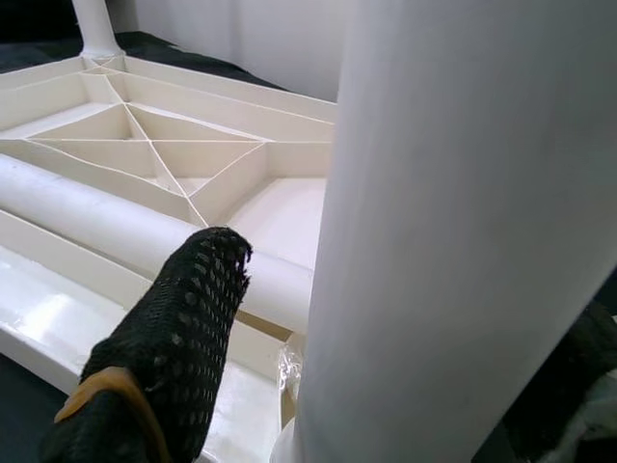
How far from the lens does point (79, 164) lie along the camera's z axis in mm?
224

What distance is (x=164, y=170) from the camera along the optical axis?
26.0cm

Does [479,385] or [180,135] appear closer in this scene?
[479,385]

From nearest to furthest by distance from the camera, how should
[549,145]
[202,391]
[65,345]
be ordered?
[549,145]
[202,391]
[65,345]

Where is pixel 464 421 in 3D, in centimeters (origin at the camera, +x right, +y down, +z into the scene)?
(2.4, 3.1, 6.3)

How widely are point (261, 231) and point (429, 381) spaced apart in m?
0.187

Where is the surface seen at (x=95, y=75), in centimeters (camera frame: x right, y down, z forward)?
(-22.2, -15.7, 39.5)

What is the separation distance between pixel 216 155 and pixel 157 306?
23.1cm

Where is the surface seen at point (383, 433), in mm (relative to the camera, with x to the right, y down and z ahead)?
(12, 34, 66)

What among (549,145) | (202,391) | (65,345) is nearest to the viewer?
(549,145)

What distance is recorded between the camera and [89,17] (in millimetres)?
423

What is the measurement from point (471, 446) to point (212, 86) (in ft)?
1.242

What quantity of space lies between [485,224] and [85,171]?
235 millimetres

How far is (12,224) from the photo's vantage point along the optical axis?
0.608 ft

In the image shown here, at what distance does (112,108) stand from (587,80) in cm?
36.1

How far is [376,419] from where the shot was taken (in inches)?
2.55

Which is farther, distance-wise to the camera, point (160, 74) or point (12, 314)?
point (160, 74)

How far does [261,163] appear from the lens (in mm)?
282

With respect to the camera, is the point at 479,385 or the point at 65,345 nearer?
the point at 479,385

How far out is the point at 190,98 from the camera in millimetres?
369

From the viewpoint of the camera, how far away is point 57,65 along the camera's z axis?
15.58 inches

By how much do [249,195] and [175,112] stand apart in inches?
6.66

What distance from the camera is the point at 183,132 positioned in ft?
1.036
